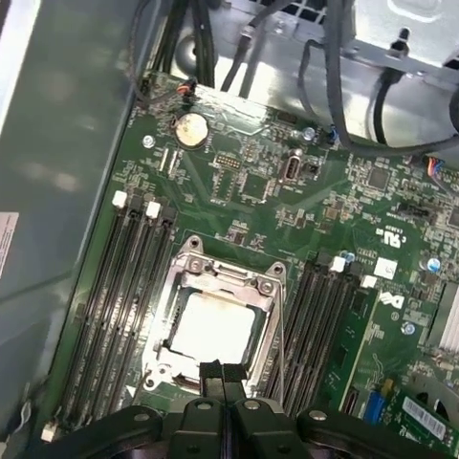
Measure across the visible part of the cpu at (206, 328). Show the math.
Physical size ≈ 4.5 cm
Edges: (180, 320), (248, 342)
Size in the image = √((248 - 180)² + (342 - 320)²) = 71 px
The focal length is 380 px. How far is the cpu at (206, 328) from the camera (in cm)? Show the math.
Distance = focal length × physical size / size in the image = 380 × 4.5 / 71 = 24.1 cm
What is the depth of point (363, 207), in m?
0.244
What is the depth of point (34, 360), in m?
0.223
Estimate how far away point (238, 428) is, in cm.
10.6
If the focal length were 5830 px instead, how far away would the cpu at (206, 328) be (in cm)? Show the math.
Distance = focal length × physical size / size in the image = 5830 × 4.5 / 71 = 369.5 cm
